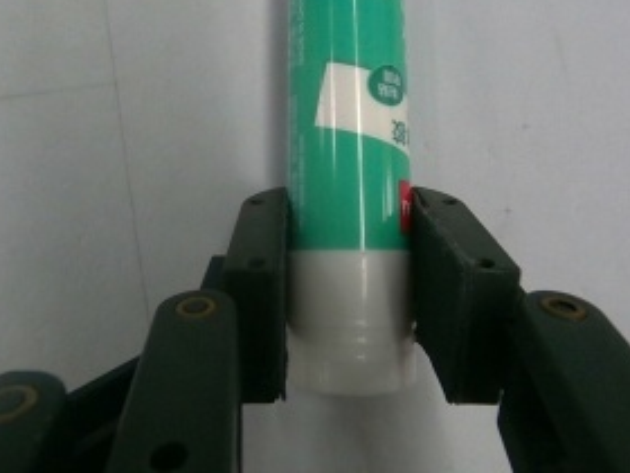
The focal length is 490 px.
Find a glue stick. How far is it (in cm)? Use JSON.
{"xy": [349, 192], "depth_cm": 8.1}
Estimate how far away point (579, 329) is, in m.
0.064
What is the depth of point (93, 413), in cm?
6.4
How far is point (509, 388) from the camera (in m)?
0.070
